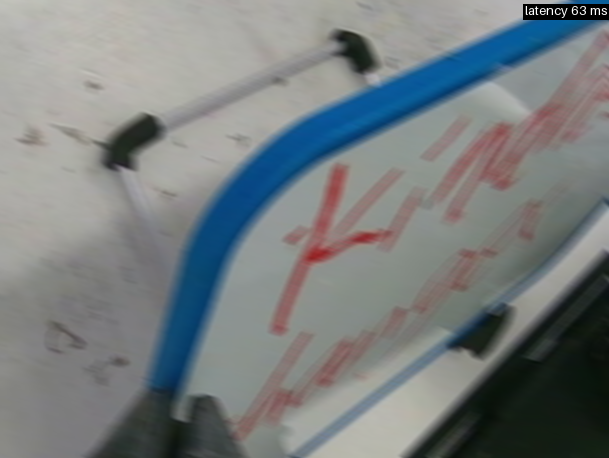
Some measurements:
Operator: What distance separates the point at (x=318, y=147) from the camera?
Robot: From the viewpoint of this photo, the point at (x=318, y=147) is 11.8 cm away.
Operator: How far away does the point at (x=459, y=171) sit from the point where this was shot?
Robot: Relative to the camera, the point at (x=459, y=171) sits at a depth of 18.1 cm.
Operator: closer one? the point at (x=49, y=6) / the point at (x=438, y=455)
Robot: Of the point at (x=49, y=6) and the point at (x=438, y=455), the lower depth value goes to the point at (x=49, y=6).
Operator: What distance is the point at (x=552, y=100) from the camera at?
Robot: The camera's distance to the point at (x=552, y=100) comes out to 19.4 cm.
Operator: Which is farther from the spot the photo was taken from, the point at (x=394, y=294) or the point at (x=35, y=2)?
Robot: In terms of distance to the camera, between the point at (x=394, y=294) and the point at (x=35, y=2) the larger belongs to the point at (x=35, y=2).
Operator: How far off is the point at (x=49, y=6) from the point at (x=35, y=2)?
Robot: Measured in 3D, the distance from the point at (x=35, y=2) to the point at (x=49, y=6) is 0.6 cm.
